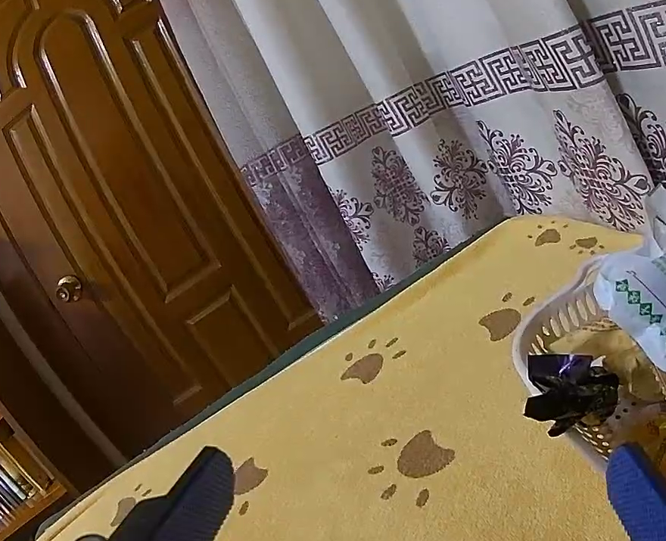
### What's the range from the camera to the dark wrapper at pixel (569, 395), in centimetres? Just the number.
15.7

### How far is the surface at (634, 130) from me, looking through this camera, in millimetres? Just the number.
326

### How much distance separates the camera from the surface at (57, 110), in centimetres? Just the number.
107.5

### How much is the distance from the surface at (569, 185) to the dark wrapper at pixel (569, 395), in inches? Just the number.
15.1

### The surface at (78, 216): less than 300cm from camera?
Yes.

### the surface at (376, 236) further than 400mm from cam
Yes.

